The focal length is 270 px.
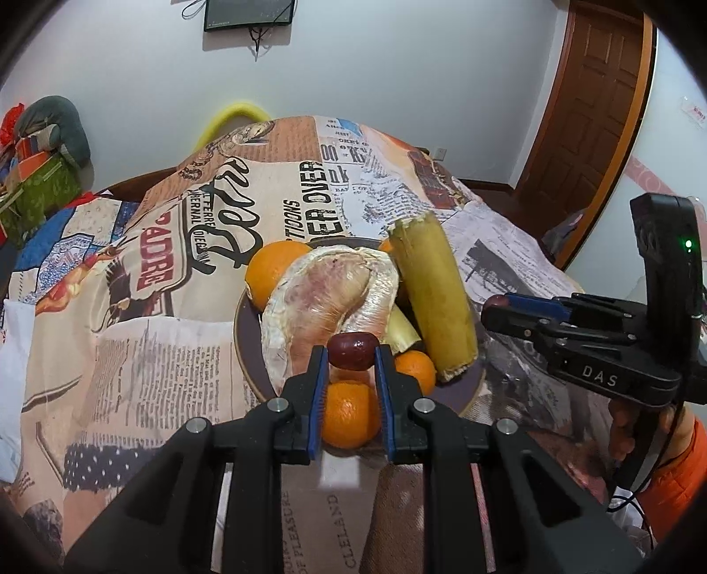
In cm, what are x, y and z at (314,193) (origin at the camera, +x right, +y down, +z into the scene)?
(-5.8, -13.5, 38.2)

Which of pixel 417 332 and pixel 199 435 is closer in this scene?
pixel 199 435

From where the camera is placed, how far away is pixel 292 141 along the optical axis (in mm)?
458

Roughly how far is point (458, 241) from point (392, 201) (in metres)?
0.12

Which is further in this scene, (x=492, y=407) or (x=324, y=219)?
(x=324, y=219)

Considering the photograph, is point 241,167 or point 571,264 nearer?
point 241,167

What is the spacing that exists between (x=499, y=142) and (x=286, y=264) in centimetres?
219.5

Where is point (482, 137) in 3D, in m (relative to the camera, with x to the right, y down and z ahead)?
(0.935, -1.073, 1.609)

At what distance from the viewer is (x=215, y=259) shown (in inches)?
9.12

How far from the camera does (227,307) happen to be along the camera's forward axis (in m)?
0.20

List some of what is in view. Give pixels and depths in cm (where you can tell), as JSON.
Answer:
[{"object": "wooden door", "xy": [592, 110]}, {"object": "dark red jujube", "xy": [354, 351], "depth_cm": 12.0}, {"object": "dark round plate", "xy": [248, 349], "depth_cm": 16.6}]

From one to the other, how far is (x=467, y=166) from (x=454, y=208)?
1.73 meters

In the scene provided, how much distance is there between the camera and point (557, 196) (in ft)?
5.18

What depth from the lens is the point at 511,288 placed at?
270 millimetres

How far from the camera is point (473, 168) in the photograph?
1811mm

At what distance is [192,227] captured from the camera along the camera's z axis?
0.27 m

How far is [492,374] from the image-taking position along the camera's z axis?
187mm

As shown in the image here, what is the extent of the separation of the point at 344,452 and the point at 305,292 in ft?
0.33
